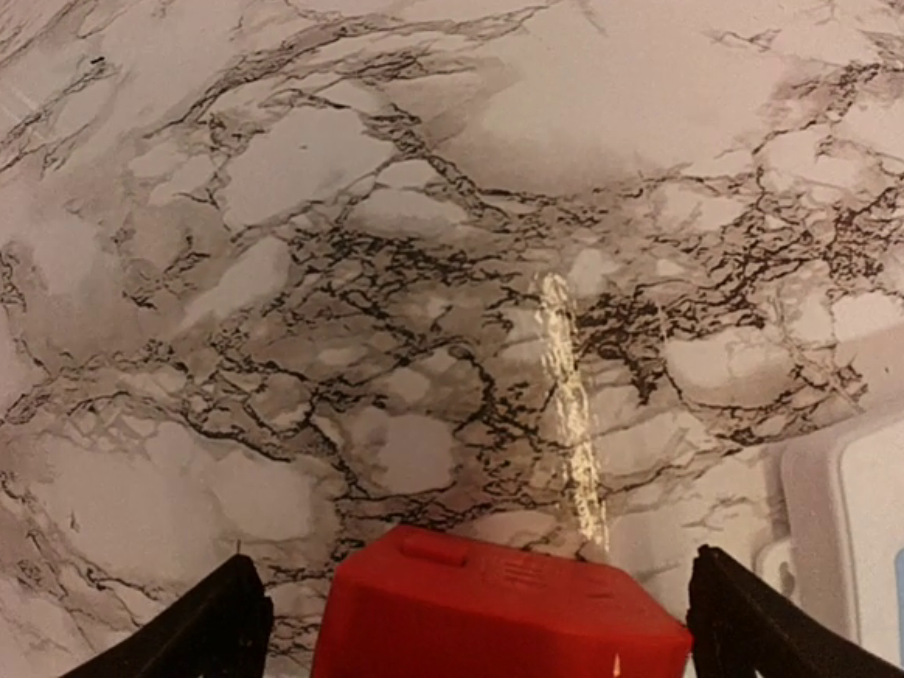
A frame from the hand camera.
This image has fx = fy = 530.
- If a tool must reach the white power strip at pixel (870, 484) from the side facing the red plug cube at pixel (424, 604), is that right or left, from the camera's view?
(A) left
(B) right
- A
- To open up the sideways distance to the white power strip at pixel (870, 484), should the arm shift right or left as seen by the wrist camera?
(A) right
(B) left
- B
